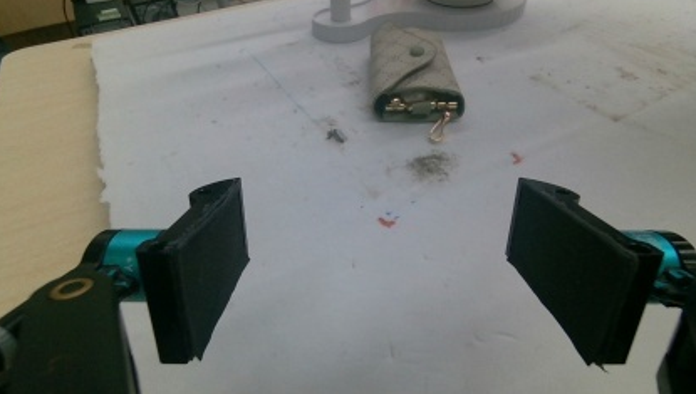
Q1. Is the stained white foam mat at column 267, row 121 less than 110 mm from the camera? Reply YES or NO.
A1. NO

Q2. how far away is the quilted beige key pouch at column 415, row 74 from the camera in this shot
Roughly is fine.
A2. 249 mm

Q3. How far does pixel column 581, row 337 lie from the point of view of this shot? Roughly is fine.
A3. 78 mm

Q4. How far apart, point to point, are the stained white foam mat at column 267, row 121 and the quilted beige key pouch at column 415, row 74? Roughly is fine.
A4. 108 mm

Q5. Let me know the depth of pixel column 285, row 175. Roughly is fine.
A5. 220 mm

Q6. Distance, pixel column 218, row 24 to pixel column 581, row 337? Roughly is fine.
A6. 427 mm

